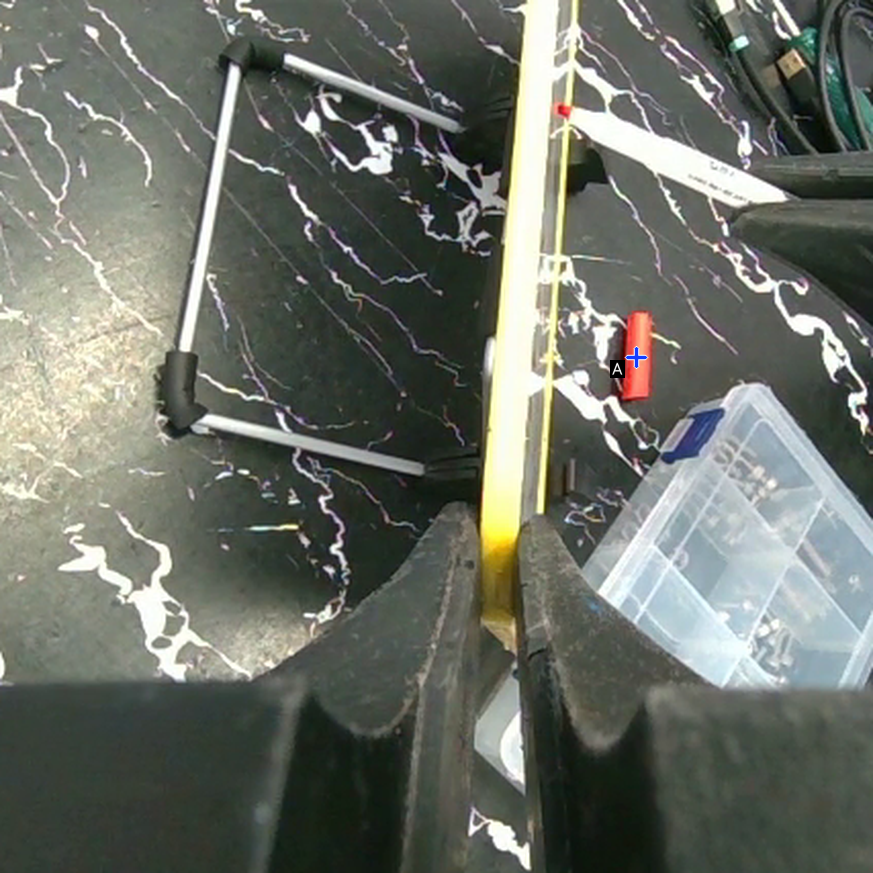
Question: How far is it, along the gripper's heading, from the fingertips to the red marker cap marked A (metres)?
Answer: 0.201 m

